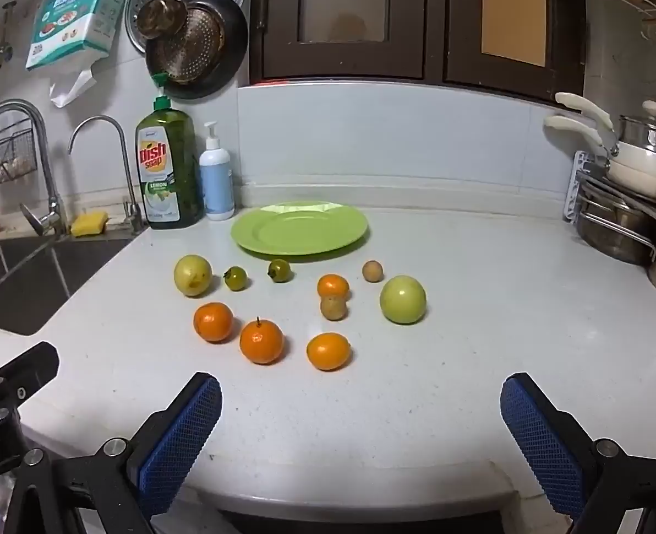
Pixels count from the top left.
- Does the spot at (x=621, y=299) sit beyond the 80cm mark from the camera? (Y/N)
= N.
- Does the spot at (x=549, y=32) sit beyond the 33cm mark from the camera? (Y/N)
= Y.
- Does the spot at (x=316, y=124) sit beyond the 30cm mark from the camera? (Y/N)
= Y.
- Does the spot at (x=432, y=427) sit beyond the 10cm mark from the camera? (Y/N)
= Y.
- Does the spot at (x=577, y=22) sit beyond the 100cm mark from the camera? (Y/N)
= N.
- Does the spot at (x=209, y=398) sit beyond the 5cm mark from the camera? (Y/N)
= Y.
